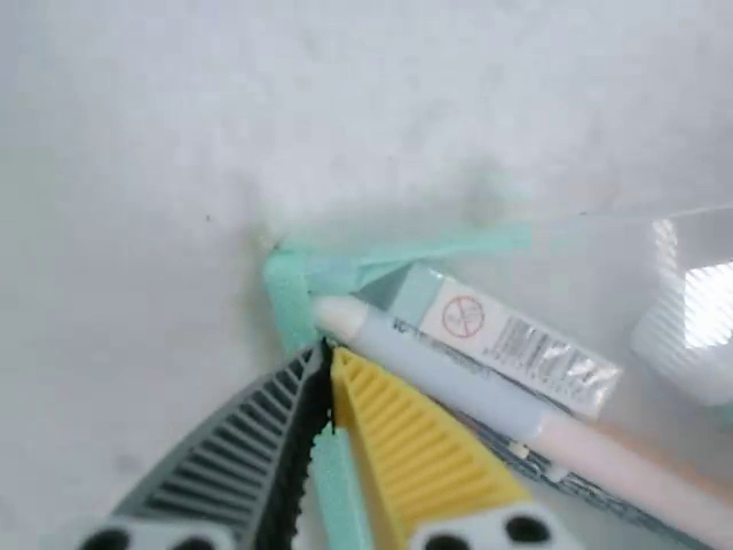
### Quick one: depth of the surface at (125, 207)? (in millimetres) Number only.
167

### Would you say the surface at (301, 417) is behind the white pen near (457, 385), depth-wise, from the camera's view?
Nope

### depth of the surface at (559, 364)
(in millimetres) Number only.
169

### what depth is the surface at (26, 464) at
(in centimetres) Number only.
18.1

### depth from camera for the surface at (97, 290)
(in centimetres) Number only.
17.2

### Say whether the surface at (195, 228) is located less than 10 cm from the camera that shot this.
Nope

